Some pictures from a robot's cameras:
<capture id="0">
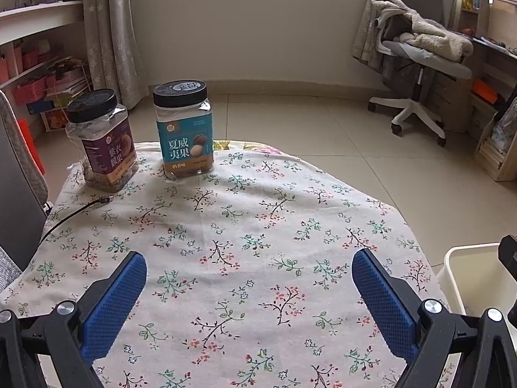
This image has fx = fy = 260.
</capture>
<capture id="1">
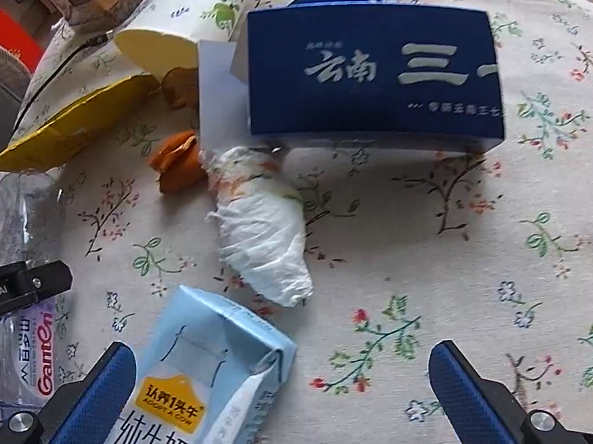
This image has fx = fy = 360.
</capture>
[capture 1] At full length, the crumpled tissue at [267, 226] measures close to 6.9cm.
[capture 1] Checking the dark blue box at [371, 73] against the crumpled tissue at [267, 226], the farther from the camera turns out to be the crumpled tissue.
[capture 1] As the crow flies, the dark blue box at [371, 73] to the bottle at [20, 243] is 27.0cm.
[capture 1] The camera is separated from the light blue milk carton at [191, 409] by 13.6cm.
